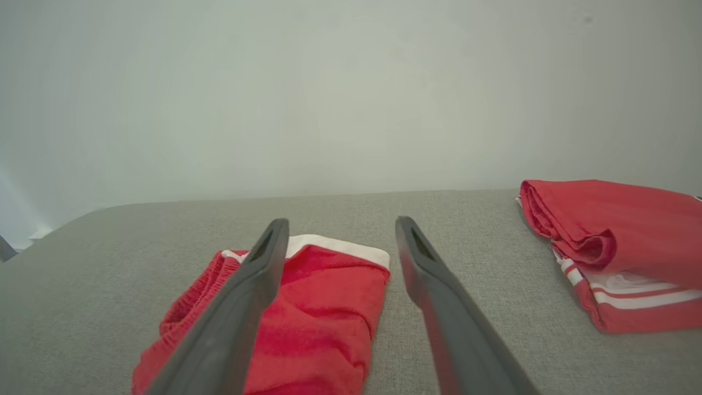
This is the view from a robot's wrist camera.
Seen from the camera, the point at (527,245) lies at a depth of 27.0 centimetres.
Between the point at (163,168) and the point at (53,181), the distance is 41.9 centimetres.
The direct distance between the point at (651,164) and the point at (119,113) works out to 109.6 centimetres.
The depth of the point at (53,181) is 74.9 centimetres.
From the viewpoint of this photo, the point at (283,160) is 59.2 centimetres away.
The vector from the point at (283,160) to the point at (527,245) has a length of 48.4 centimetres.
The distance from the camera to the point at (119,113) is 60.1 centimetres.
